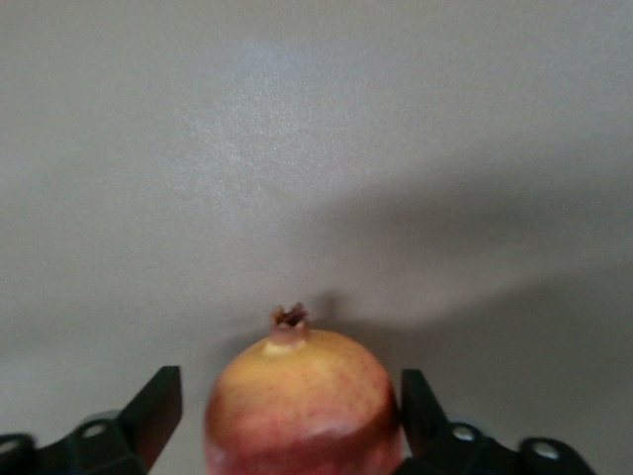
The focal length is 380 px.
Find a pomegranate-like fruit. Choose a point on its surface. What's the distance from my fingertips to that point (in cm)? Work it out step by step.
Where the fingertips would meet: at (293, 378), depth ≈ 16.4 cm
Pomegranate-like fruit: at (302, 405), depth ≈ 12.5 cm
Forward = object depth - fingertip depth = 12.5 - 16.4 = -3.9 cm
Right of the fingertips ≈ 0.5 cm
Down from the fingertips ≈ -0.5 cm
Straight-line distance = sqrt(forward^2 + right^2 + down^2) = sqrt((-3.9)^2 + 0.5^2 + (-0.5)^2) = 4.0 cm
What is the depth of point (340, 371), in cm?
13.4
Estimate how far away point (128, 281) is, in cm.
19.6
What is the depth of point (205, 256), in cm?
18.7
